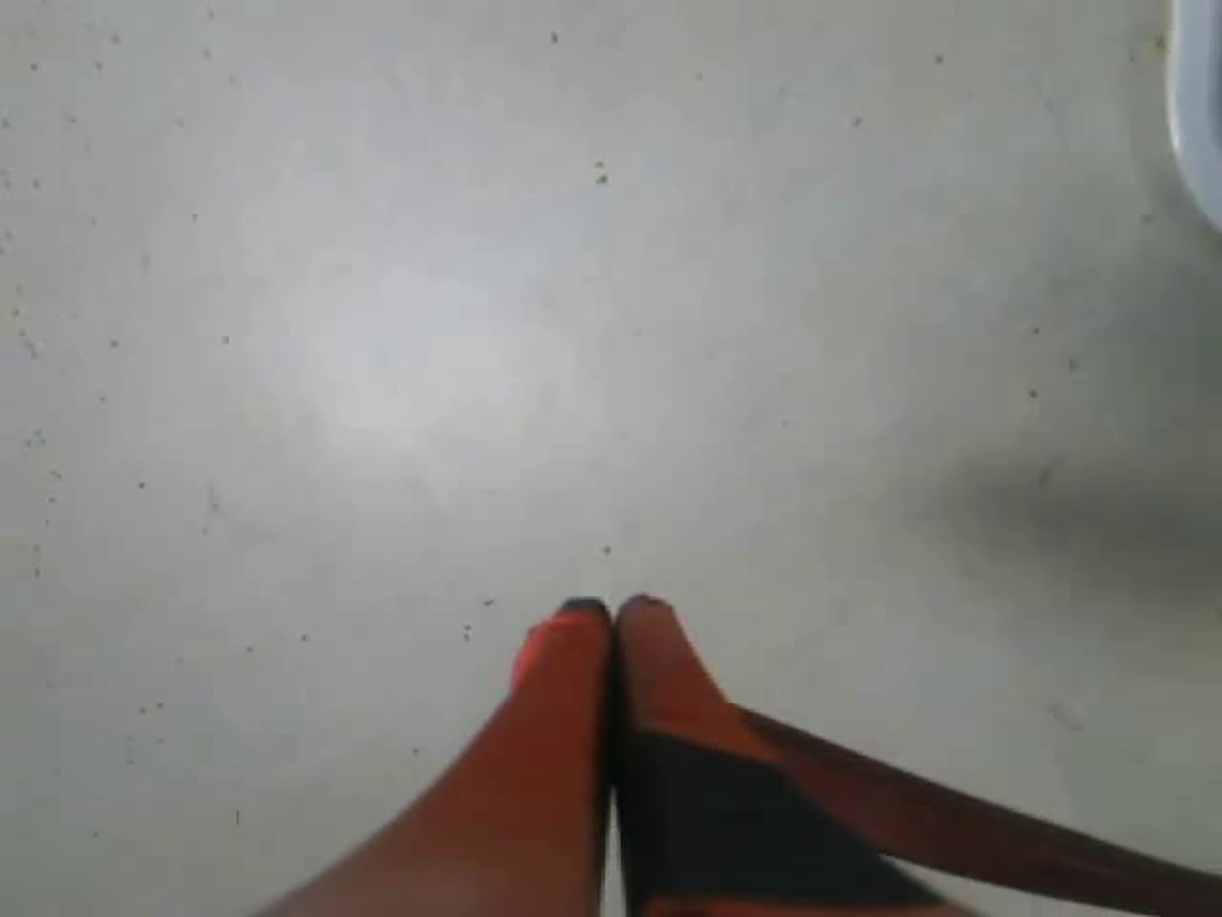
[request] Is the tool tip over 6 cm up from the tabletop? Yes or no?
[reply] Yes.
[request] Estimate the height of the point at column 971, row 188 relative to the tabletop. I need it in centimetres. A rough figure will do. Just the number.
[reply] 0
